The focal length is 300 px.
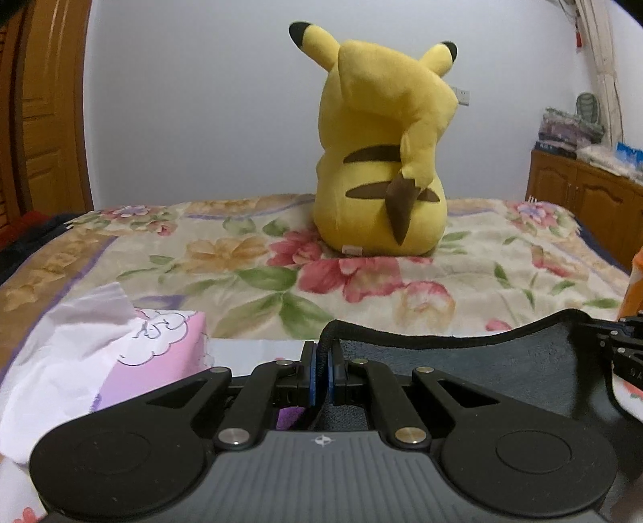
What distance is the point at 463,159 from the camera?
1425 mm

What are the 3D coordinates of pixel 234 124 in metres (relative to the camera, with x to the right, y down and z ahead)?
(-0.428, -0.734, 1.243)

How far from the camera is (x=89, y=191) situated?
121.8 cm

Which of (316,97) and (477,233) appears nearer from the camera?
(477,233)

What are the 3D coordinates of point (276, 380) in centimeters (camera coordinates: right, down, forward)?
(-1.5, 3.2, 9.0)

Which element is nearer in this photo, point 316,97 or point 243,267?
point 243,267

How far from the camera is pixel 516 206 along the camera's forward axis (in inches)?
30.59

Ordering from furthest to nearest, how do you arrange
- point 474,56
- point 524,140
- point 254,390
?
point 524,140
point 474,56
point 254,390

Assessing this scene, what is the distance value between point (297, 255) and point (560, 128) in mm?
1736

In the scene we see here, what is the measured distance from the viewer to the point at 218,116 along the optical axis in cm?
121.2

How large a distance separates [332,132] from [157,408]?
0.496m

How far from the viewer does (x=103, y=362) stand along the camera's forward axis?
0.450 ft

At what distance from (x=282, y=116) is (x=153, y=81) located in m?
0.709

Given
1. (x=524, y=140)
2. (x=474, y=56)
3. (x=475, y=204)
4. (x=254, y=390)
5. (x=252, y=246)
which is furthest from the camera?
(x=524, y=140)

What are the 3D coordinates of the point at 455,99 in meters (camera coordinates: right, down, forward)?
(0.206, -0.284, 0.379)

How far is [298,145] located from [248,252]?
1028mm

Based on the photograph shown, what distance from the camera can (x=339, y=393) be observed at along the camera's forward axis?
3.85 inches

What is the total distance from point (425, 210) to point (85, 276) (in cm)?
54.1

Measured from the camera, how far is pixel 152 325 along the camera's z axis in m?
0.180

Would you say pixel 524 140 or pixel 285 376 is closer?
pixel 285 376

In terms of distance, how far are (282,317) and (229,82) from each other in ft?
4.315

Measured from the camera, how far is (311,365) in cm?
11.1

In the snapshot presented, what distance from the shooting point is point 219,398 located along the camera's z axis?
8.0cm
